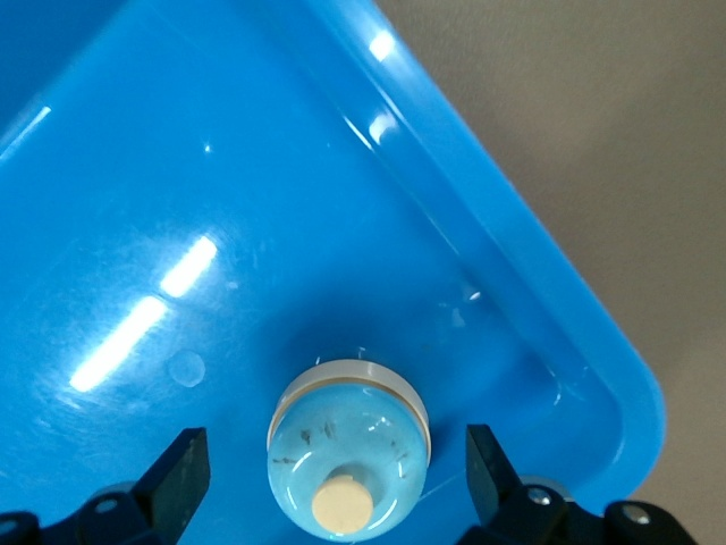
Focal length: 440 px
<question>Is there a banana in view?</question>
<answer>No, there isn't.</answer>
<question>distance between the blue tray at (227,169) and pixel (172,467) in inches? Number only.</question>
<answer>3.9</answer>
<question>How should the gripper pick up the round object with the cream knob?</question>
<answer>Close the jaws gently around its sides and lift it slowly, keeping it level.</answer>
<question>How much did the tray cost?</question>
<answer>The photo can't show that.</answer>
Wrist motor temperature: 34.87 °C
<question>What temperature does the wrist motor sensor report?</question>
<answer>34.87 °C</answer>
